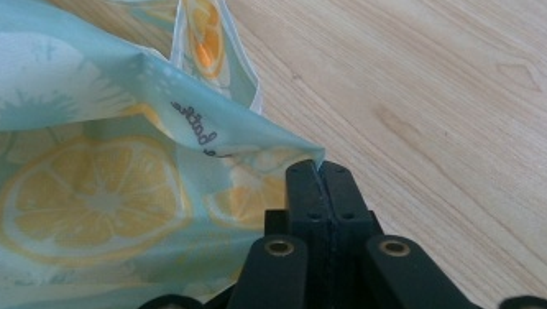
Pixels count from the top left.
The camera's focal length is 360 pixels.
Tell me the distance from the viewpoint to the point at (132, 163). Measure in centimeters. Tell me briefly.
Roughly 12 cm.
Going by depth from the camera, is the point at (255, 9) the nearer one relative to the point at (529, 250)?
No
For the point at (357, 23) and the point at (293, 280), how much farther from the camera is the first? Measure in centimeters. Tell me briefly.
10 cm behind.
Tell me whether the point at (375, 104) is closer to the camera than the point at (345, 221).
No
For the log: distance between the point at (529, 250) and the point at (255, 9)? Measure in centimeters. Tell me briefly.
Around 15 cm.
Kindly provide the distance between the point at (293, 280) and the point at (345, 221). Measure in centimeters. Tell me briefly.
It comes to 2 cm.
